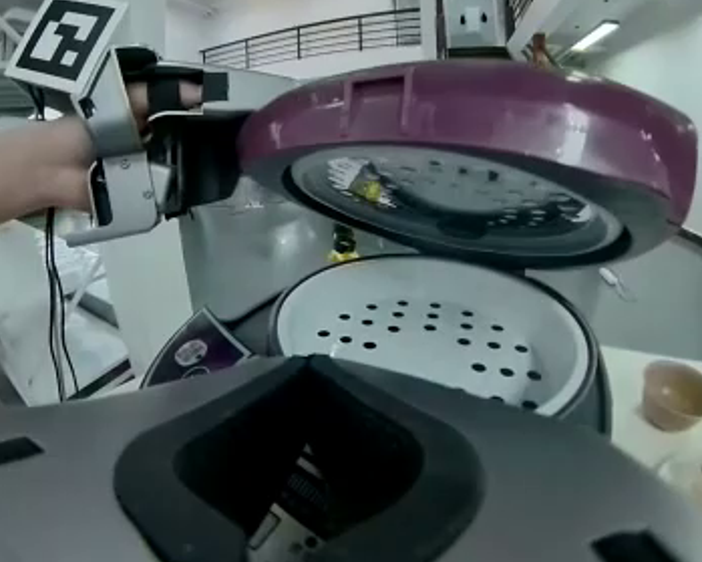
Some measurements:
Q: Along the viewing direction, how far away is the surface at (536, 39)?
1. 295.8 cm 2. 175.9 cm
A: 1. 295.8 cm
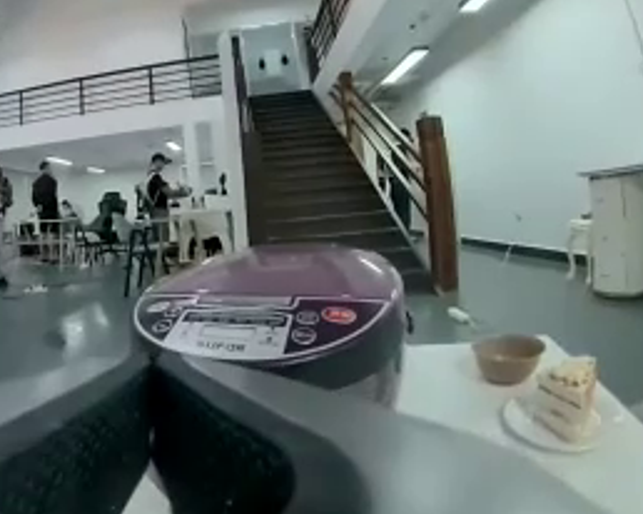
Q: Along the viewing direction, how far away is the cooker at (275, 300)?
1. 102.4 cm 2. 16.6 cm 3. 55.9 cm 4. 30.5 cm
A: 4. 30.5 cm
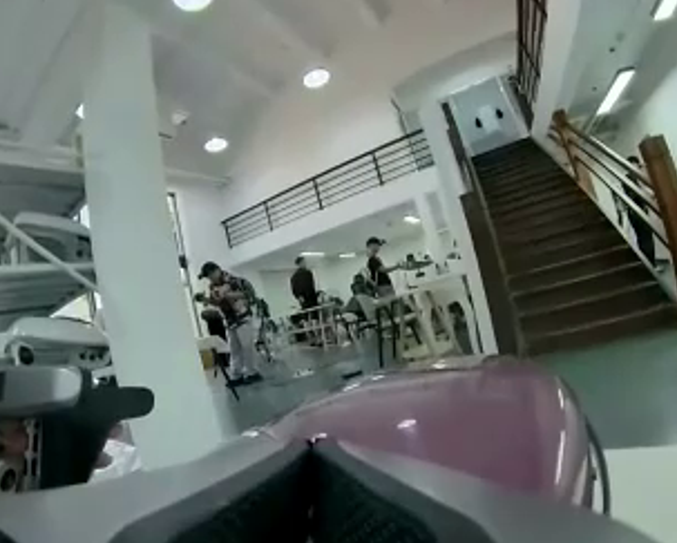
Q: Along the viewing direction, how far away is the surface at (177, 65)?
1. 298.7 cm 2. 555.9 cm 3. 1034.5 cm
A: 2. 555.9 cm
